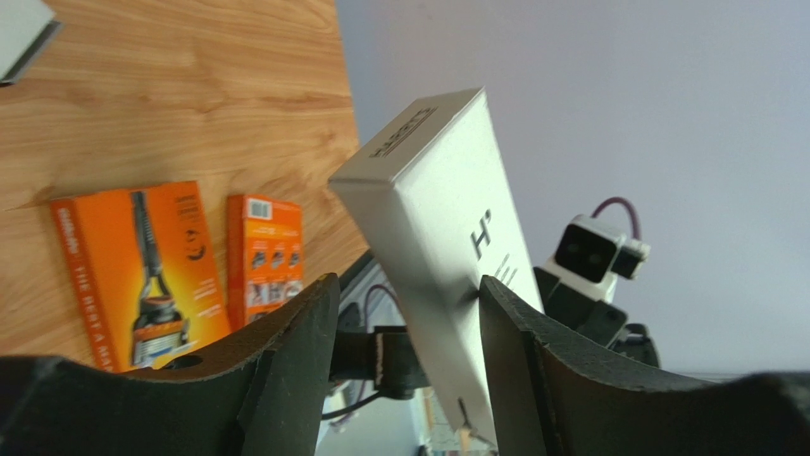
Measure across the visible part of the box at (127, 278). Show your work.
True span ≈ 10.0 cm
Edges: (74, 291), (214, 259)
Apparent span = √((214 - 74)² + (291 - 259)²) = 144 px
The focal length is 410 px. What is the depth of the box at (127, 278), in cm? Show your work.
Distance from the camera = focal length × true span / apparent span = 410 × 10.0 / 144 = 28.5 cm
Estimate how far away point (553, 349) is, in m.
0.081
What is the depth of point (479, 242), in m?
0.151
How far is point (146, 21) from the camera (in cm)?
32.8
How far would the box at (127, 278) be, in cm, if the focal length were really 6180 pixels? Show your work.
Distance from the camera = focal length × true span / apparent span = 6180 × 10.0 / 144 = 429.2 cm
